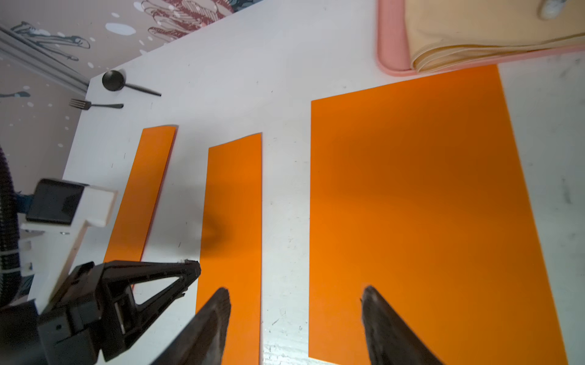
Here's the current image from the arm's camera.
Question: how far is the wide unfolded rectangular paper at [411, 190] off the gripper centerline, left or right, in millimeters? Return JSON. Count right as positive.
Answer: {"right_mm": 127}

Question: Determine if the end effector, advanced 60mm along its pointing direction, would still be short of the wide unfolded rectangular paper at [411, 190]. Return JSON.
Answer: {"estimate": true}

